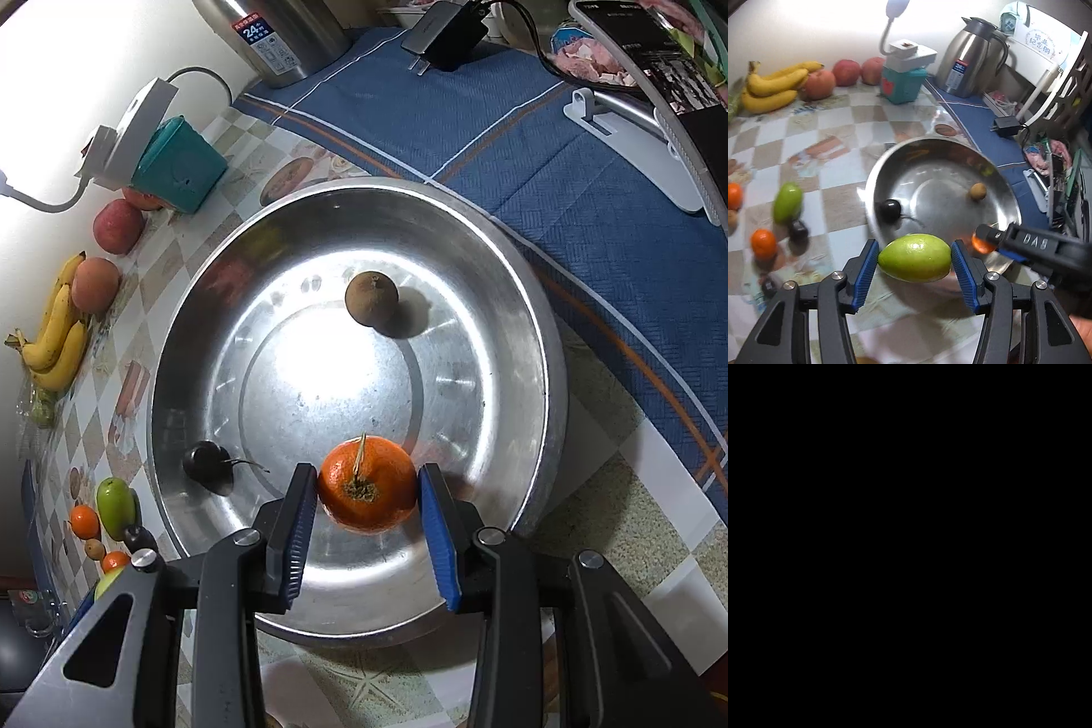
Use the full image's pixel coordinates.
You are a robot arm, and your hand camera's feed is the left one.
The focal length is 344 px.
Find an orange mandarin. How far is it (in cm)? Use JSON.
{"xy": [367, 483], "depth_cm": 11.3}
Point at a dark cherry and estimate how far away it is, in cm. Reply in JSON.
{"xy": [206, 461], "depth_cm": 18.9}
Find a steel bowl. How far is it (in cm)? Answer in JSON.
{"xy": [549, 358], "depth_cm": 10.4}
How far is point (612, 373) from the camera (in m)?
0.119
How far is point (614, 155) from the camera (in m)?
0.128
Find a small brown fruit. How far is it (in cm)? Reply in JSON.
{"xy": [370, 298], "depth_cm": 15.2}
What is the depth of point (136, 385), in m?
0.267
